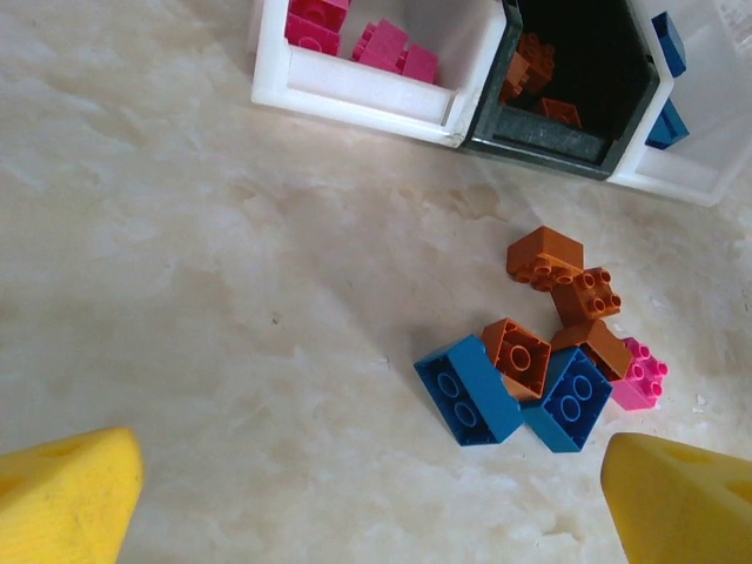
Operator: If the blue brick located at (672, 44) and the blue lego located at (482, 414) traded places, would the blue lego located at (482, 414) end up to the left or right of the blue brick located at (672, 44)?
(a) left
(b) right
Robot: b
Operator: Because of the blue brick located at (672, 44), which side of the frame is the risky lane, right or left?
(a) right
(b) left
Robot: a
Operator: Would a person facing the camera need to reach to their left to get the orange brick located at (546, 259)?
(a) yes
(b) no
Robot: a
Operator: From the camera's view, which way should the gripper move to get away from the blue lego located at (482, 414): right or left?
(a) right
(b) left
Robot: b
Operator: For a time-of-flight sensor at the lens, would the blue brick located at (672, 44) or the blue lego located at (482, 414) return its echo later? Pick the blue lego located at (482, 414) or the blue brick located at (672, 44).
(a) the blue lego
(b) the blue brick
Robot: b
